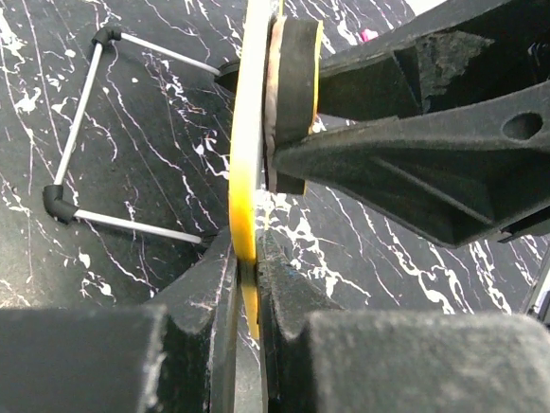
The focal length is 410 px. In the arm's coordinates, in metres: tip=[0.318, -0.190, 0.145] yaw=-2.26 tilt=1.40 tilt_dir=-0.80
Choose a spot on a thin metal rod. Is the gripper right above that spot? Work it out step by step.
Thin metal rod: at (83, 214)
Spot straight below the gripper: (125, 307)
Gap right in the picture ≈ -0.035 m
Gap up in the picture ≈ 0.052 m
Picture right, in the arm's axes = (cos(yaw), sin(yaw)) = (cos(-2.26), sin(-2.26)) = (-0.636, -0.772)
Picture up, in the arm's axes = (-sin(yaw), cos(yaw)) = (0.772, -0.636)
Move = gap right × picture right + gap up × picture up = -0.035 × (-0.636, -0.772) + 0.052 × (0.772, -0.636) = (0.062, -0.006) m
Goal = tip + move = (0.318, -0.190) + (0.062, -0.006) = (0.380, -0.196) m
Length of the move = √(0.062² + (-0.006)²) = 0.062 m
Lined up (within 0.02 m)? 0.062 ≥ 0.02, so no
